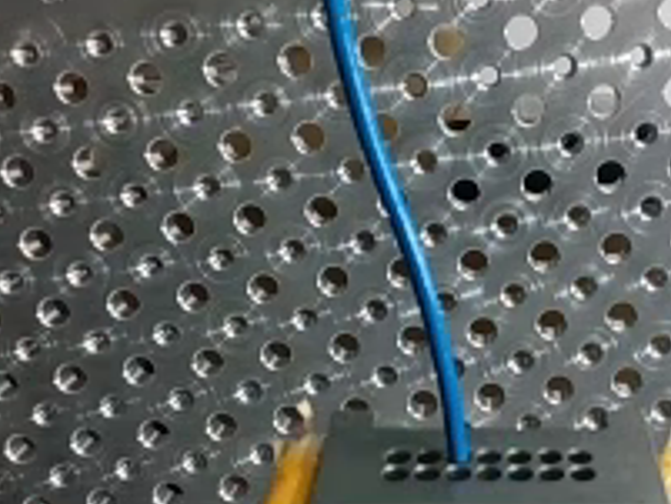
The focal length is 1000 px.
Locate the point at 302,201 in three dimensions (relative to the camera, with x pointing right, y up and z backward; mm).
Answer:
(-9, 14, -282)

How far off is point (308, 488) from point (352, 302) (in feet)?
0.54

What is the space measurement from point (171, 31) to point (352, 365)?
0.10 m

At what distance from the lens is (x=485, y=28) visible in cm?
26.5

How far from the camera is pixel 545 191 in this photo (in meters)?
0.27

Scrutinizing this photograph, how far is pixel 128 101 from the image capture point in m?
0.28

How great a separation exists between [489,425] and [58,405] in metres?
0.13

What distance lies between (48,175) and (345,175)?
8.1 centimetres

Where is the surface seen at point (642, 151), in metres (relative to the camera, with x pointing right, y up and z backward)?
(0.082, 0.027, -0.266)

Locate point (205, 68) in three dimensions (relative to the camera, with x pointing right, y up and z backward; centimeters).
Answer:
(-3.4, 4.8, -27.8)

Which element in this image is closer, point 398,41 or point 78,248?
point 398,41

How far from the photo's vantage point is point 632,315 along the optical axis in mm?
278

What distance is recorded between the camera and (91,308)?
29.8cm

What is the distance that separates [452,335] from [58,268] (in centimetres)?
11.2

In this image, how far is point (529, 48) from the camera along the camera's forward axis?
0.26 metres

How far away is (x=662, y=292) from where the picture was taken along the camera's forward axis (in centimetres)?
27.2

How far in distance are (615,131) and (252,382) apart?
0.415ft

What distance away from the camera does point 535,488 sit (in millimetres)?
112

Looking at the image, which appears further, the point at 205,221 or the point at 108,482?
the point at 108,482

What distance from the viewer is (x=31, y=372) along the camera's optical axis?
305mm

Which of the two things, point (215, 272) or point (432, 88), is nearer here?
point (432, 88)
